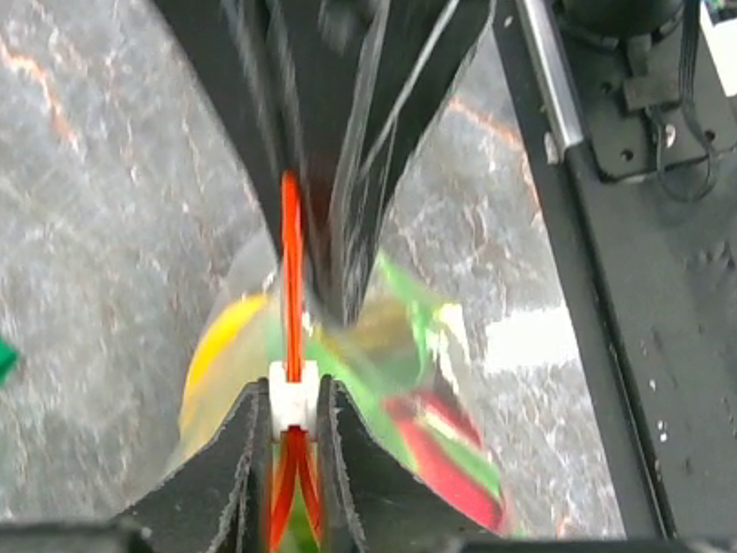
### Quick one: the point at (37, 153) or the small white slider seen at (290, 395), which is farther out from the camera?
The point at (37, 153).

### What distance separates the point at (497, 206) from the camera (m)?
0.395 meters.

### What depth would a depth sensor at the camera report for the point at (519, 501) (m)?
0.354 meters.

### What is the depth value of the point at (177, 404) (m)?
0.390 meters.

### Along the optical axis, what's the offset from the point at (454, 4) to the point at (484, 233) (m)?
0.251 meters.

